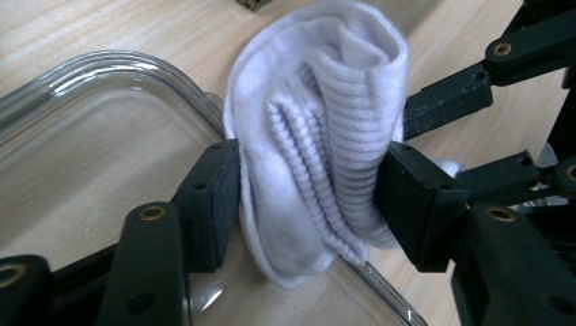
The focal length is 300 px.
Prompt: What's the depth to the sock at (326, 156)?
Response: 3.7 inches

Prompt: Depth of pixel (476, 33) from the viewer?
Response: 8.2 inches

Prompt: Could you estimate how far pixel (234, 237) is from the camera?
Response: 4.5 inches

Prompt: Estimate the distance between the camera and pixel (423, 114).
Response: 4.6 inches

Prompt: is pixel (356, 60) nearer to camera compared to pixel (420, 53)
Write 1 for yes and 0 for no.
Response: 1

Prompt: Quick one: depth of pixel (503, 185)?
Response: 3.5 inches

Prompt: Give me the depth of pixel (314, 121).
Response: 3.6 inches

